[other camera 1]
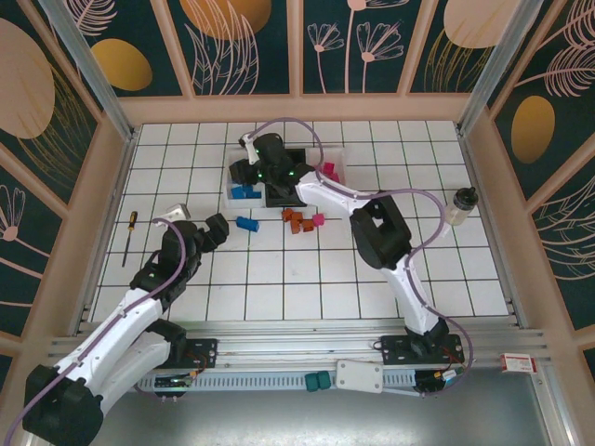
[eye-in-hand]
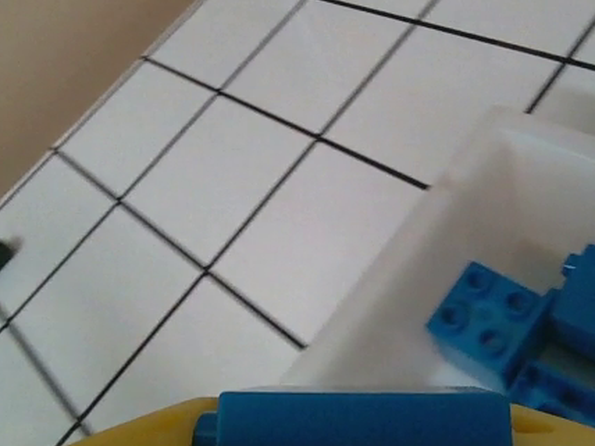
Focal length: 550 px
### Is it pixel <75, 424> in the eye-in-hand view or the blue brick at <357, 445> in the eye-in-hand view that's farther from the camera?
pixel <75, 424> in the eye-in-hand view

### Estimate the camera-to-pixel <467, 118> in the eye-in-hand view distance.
around 28.6 cm

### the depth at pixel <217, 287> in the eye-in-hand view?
around 29.7 cm

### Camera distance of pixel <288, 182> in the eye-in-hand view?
around 31.5 cm

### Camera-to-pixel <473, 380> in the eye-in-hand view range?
around 21.4 cm

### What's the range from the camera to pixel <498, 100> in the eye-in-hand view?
around 28.4 cm

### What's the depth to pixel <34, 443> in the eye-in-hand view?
around 29.4 cm

